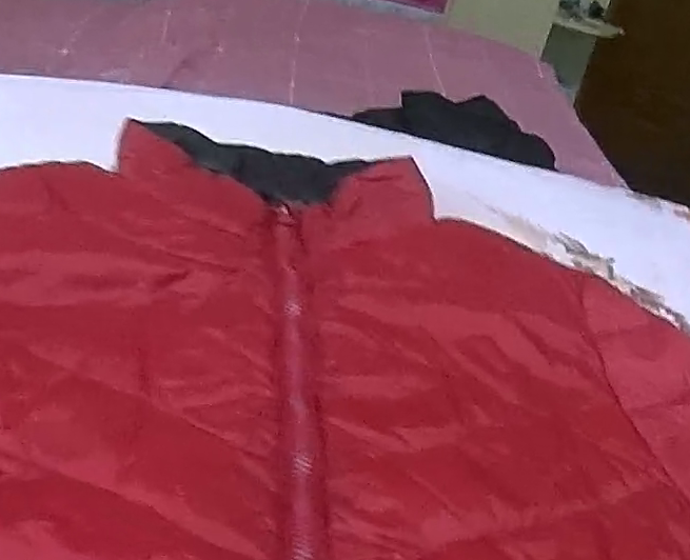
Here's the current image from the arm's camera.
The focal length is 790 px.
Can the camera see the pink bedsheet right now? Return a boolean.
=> true
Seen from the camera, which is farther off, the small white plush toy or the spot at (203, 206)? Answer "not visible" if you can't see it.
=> not visible
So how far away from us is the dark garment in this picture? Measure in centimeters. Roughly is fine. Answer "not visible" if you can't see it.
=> 117
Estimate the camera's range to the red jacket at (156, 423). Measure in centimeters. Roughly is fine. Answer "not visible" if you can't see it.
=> 28
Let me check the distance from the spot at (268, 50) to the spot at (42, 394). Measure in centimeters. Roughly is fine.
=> 134
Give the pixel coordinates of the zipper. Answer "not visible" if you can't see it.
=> (300, 488)
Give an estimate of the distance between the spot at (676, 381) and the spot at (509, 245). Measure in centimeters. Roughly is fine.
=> 13
